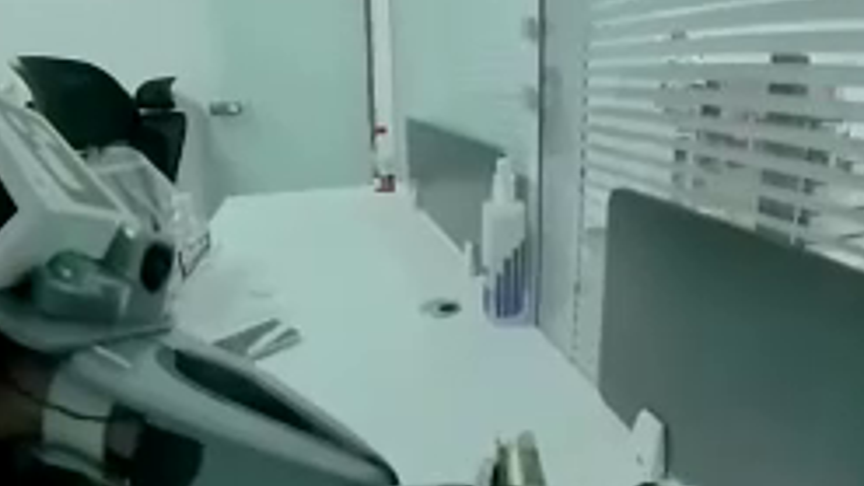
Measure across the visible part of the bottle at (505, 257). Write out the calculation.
Actual size ≈ 22.2 cm
Endpoints: (505, 159), (505, 319)
Size in pixels = 319 - 159 = 160 px
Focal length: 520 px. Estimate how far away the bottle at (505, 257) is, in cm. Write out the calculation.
Depth = focal length · actual size / size in pixels = 520 · 22.2 / 160 = 72.2 cm
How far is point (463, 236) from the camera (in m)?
1.02
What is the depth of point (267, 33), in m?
2.14
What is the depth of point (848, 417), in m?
0.26
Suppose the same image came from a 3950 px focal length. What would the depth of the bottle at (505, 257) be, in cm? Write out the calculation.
Depth = focal length · actual size / size in pixels = 3950 · 22.2 / 160 = 548.1 cm
